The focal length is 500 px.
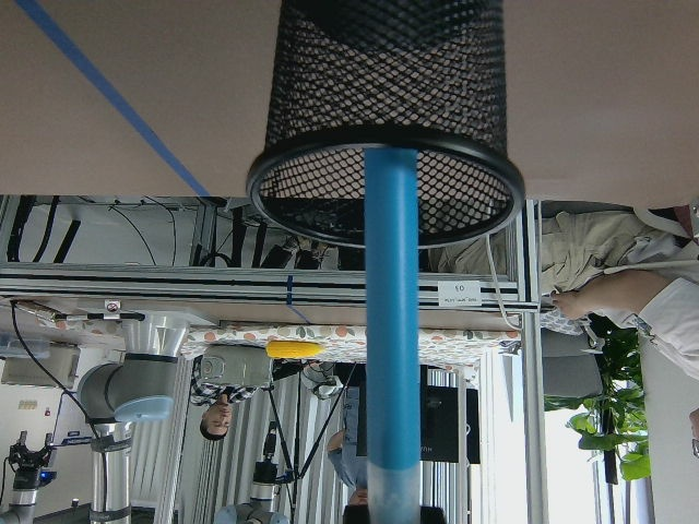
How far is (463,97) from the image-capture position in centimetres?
10.5

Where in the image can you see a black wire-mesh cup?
[328, 87]

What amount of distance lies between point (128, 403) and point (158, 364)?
0.081 meters

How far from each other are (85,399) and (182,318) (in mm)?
216

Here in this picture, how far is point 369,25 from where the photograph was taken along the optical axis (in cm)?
10.4

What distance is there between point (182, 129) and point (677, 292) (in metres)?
0.979

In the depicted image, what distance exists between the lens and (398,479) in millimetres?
110

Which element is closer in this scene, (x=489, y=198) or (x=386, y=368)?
(x=386, y=368)

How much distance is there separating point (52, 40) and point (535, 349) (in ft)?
2.490

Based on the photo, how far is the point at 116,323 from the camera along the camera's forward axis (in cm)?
100.4

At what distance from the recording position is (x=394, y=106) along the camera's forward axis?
10.0cm

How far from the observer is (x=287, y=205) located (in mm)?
156

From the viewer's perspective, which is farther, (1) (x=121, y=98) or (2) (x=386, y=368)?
(1) (x=121, y=98)

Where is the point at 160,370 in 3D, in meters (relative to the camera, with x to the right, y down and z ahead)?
(-0.341, 0.199, 0.906)

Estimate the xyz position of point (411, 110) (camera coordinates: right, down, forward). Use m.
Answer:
(0.012, -0.030, 0.100)

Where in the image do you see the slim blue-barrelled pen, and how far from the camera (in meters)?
[390,326], 0.107 meters

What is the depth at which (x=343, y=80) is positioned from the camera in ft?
0.341

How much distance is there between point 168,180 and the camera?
46.4 centimetres
